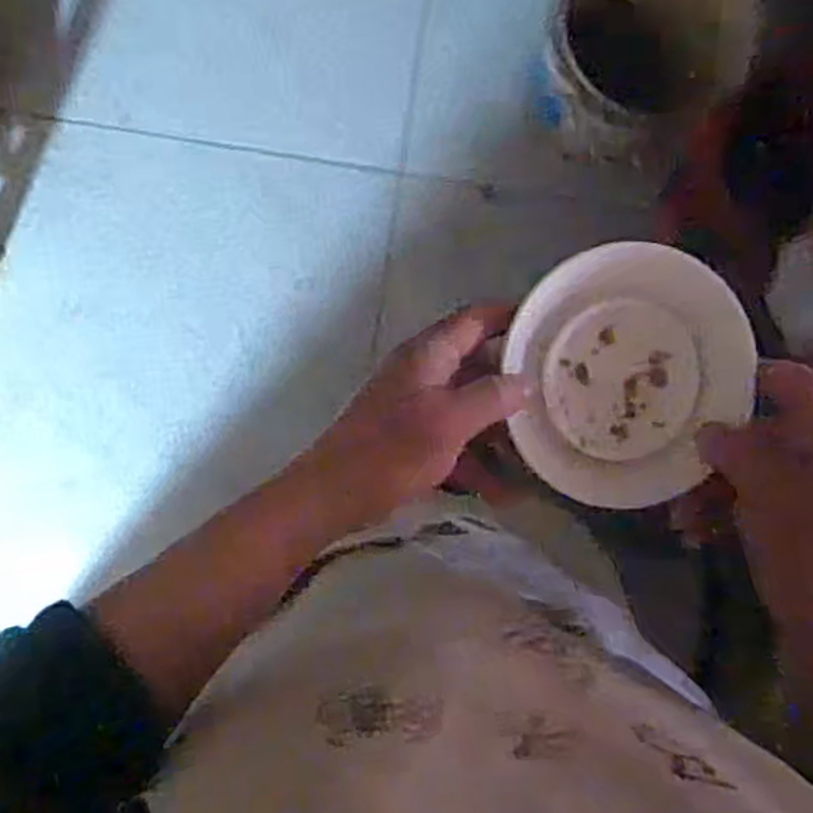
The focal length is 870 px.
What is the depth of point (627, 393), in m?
0.45
